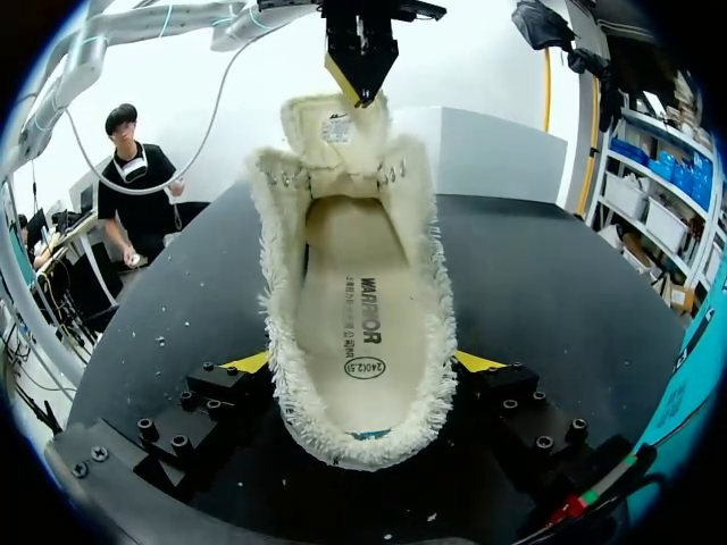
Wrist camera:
Input: Who's farther from the camera here, the spot at pixel column 448, row 324 or the spot at pixel column 247, row 288?
(a) the spot at pixel column 247, row 288
(b) the spot at pixel column 448, row 324
Output: a
Input: Which one is closer up, the spot at pixel column 360, row 372 or the spot at pixel column 182, row 315?
(a) the spot at pixel column 182, row 315
(b) the spot at pixel column 360, row 372
Output: b
Input: From where this photo was taken, how far away is the spot at pixel column 550, row 283?
(a) 23.8 cm
(b) 16.9 cm
(c) 33.4 cm
Output: b
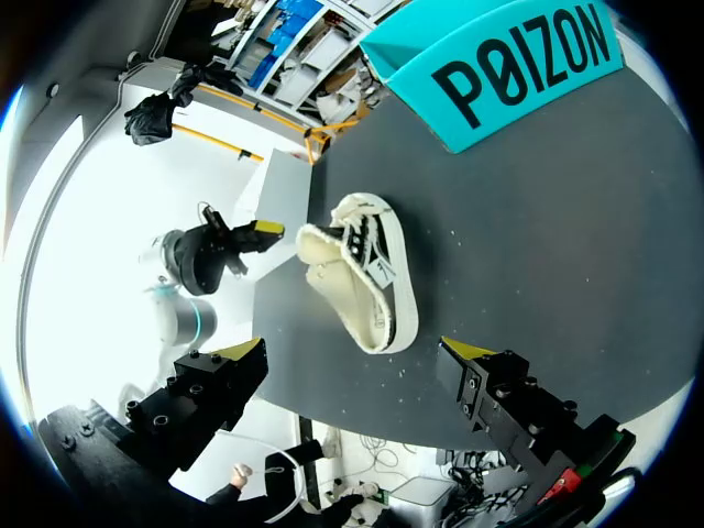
Input: Who's farther from the camera here, the spot at pixel column 222, row 309 or the spot at pixel column 395, row 174?
(a) the spot at pixel column 222, row 309
(b) the spot at pixel column 395, row 174
Output: a
Input: Which one is closer up, the spot at pixel column 351, row 75 or the spot at pixel column 227, row 88?
(a) the spot at pixel column 227, row 88
(b) the spot at pixel column 351, row 75
Output: a
Input: From where this photo was taken, how far away is the spot at pixel column 290, row 332?
(a) 32.4 cm
(b) 52.3 cm
(c) 20.0 cm
(d) 12.4 cm
Output: b
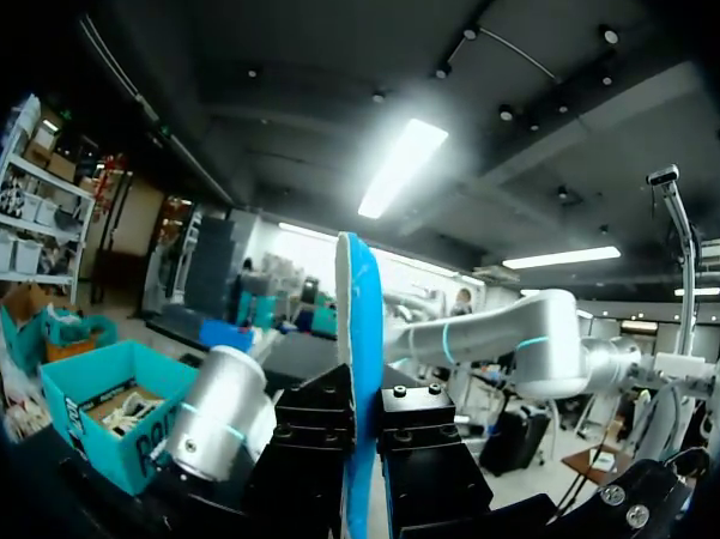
Input: Who's farther from the camera here, the spot at pixel column 572, row 244 or the spot at pixel column 210, row 424?
(a) the spot at pixel column 572, row 244
(b) the spot at pixel column 210, row 424
Output: a
Input: Which one is closer up, the spot at pixel column 371, row 90 or the spot at pixel column 457, row 249?
(a) the spot at pixel column 457, row 249
(b) the spot at pixel column 371, row 90
Output: b
Input: From where this photo was taken, how far away is the spot at pixel column 461, row 67?
(a) 251.1 cm
(b) 134.3 cm
Output: b
